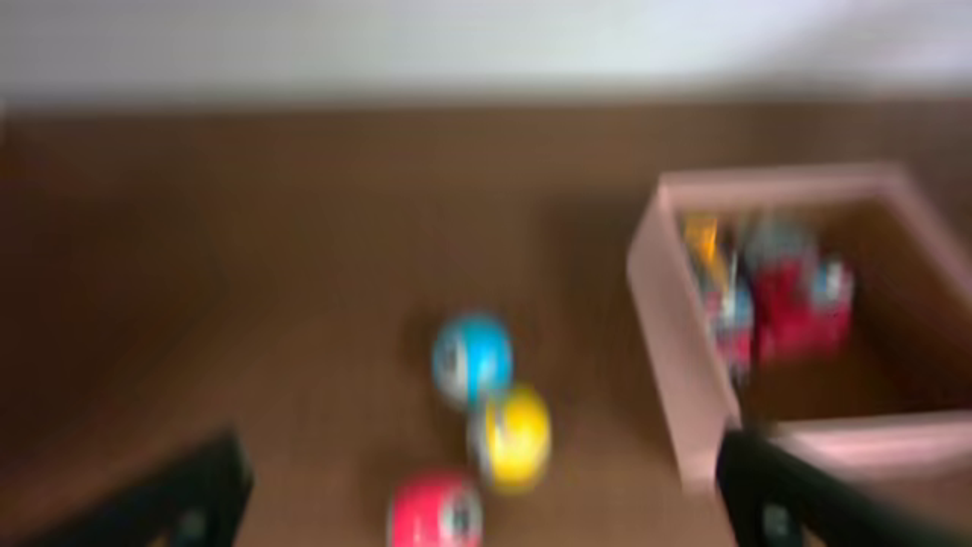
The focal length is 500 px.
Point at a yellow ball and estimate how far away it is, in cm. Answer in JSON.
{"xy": [511, 420], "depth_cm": 31.4}
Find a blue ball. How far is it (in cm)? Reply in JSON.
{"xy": [474, 348], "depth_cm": 33.9}
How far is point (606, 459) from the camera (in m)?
0.35
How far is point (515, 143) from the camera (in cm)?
52.9
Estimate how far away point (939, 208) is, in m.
0.47
